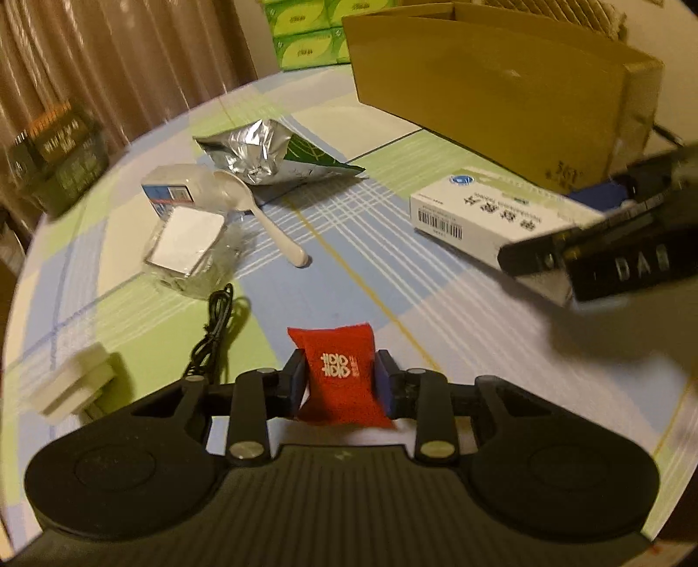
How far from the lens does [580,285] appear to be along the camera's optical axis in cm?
9.3

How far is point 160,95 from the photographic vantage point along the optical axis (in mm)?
1089

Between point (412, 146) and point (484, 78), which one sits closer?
point (484, 78)

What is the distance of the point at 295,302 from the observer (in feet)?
0.688

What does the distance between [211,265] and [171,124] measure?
491 mm

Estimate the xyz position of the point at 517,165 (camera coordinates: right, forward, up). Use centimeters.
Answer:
(15.2, 24.3, 9.9)

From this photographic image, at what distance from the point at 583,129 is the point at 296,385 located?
0.783 feet

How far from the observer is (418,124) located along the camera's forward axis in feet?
1.084

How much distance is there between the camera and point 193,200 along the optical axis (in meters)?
0.248

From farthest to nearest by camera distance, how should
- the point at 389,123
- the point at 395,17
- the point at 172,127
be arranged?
1. the point at 172,127
2. the point at 389,123
3. the point at 395,17

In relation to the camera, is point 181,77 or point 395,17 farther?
point 181,77

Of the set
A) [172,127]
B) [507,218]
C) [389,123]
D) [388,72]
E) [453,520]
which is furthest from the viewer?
[172,127]

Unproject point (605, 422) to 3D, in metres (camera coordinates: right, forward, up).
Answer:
(0.139, 0.118, -0.077)

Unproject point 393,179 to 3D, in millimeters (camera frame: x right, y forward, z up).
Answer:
(44, 275, 87)

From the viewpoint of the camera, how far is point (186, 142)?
435 millimetres

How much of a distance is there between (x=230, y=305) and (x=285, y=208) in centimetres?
11.3

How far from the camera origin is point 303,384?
126mm

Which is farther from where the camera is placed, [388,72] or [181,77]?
[181,77]

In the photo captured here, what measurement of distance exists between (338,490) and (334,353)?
0.094m

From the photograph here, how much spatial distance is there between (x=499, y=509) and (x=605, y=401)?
0.480 ft

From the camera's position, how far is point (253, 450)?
60 millimetres

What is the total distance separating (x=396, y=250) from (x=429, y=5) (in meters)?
0.397

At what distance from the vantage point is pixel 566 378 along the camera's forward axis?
0.460 ft
